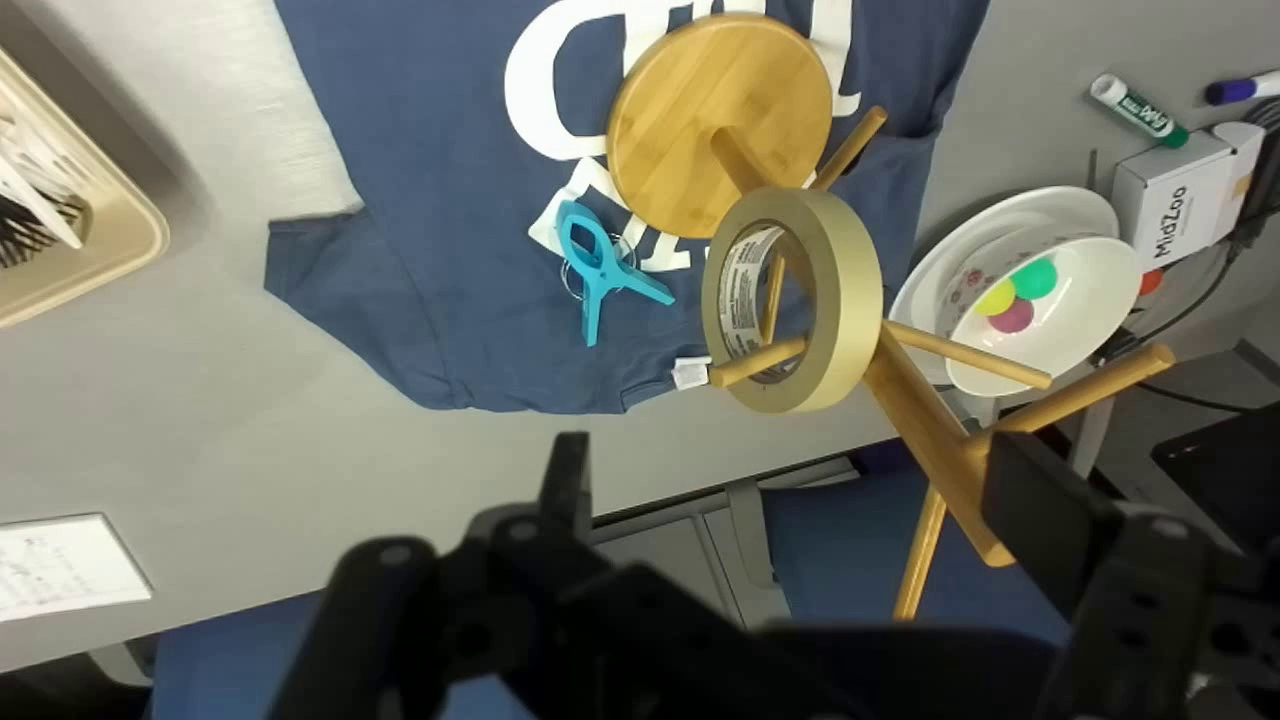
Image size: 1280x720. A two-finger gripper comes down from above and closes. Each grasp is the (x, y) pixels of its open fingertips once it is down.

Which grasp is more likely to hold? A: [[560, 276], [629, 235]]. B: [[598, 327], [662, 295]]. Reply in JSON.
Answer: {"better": "A", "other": "too_narrow"}

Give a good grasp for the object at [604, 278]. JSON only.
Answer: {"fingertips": [[564, 282], [631, 245]]}

